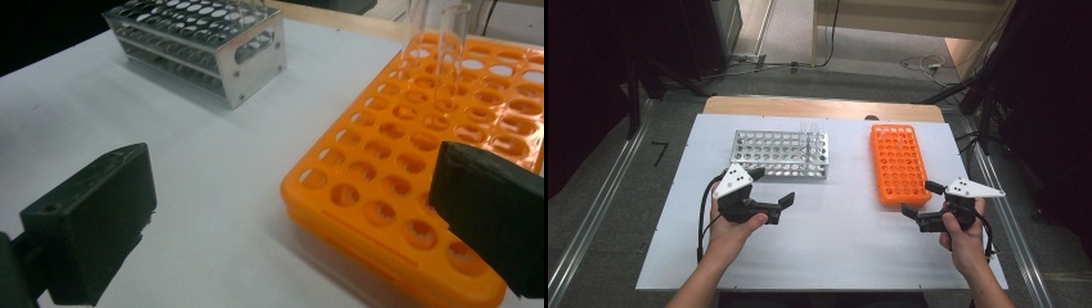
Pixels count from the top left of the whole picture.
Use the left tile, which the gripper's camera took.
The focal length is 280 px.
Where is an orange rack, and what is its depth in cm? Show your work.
Location: (424, 154)
Edge pixels: (382, 276), (450, 37)
Size in the image = √((450 − 382)² + (276 − 37)²) = 248 px
True size ≈ 15.8 cm
Depth = focal length × true size ÷ size in the image = 280 × 15.8 ÷ 248 = 17.8 cm
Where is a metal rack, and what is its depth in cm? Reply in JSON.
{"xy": [205, 39], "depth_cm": 28.4}
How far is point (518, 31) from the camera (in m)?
1.615
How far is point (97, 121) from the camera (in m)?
0.336
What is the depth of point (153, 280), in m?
0.197
